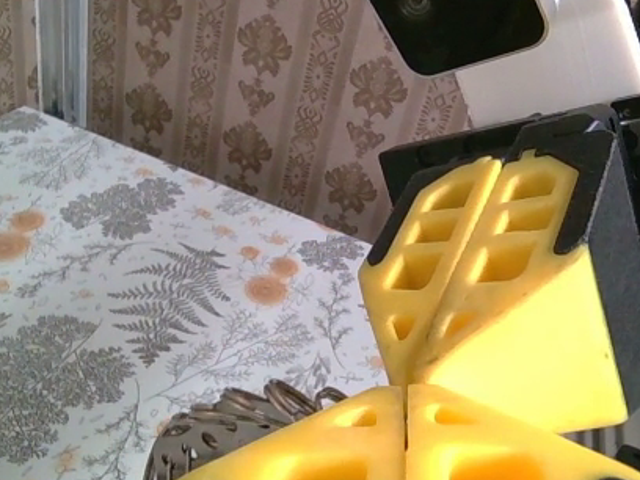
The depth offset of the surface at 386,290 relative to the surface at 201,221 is -554 millimeters.
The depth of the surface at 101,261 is 602 millimeters.
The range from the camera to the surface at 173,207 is 686 millimeters.
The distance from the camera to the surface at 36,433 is 456 millimeters.
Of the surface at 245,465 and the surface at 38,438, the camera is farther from the surface at 38,438.
